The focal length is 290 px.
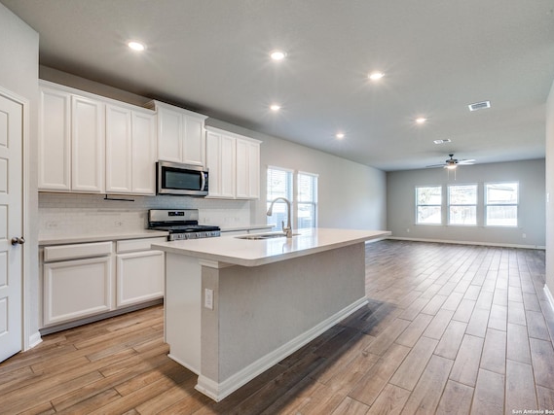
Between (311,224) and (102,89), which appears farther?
(311,224)

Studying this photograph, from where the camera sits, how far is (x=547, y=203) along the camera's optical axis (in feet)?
11.5

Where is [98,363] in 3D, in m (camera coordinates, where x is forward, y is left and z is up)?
(2.21, 1.33, -1.16)

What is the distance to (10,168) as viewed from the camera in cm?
227

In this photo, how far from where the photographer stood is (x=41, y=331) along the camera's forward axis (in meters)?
2.68

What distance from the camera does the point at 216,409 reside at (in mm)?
1676

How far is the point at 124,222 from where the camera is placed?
357cm

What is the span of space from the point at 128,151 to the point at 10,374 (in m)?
2.21

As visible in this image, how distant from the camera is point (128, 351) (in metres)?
2.39

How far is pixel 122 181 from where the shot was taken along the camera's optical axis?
3295 millimetres

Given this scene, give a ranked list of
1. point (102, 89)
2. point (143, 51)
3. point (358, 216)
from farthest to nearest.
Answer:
point (358, 216)
point (102, 89)
point (143, 51)

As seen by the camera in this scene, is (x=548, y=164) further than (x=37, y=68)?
Yes

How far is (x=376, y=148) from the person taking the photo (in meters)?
6.69

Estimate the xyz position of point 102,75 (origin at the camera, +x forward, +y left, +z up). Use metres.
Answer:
(3.17, 1.86, 1.42)

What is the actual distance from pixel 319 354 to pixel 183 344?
1.05 metres

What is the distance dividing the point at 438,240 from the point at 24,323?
1036cm

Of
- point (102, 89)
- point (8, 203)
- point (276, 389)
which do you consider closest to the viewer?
point (276, 389)

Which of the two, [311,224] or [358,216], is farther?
[358,216]

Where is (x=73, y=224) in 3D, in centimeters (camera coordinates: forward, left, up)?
(317, 217, -19)

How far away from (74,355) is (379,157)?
7.52 meters

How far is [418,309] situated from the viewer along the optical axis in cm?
326

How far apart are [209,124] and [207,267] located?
329 cm

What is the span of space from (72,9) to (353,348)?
3382mm
